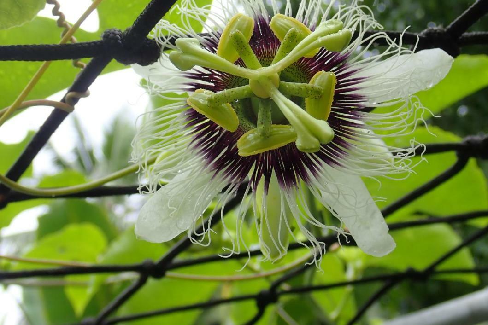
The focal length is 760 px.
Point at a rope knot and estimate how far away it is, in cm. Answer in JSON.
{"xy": [130, 48], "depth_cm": 15.3}
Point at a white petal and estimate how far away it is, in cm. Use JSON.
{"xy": [404, 74], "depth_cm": 16.6}
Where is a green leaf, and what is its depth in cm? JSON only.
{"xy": [426, 170], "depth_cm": 26.1}
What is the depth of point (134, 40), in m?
0.152
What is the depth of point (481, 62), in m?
0.245
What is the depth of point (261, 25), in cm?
18.1
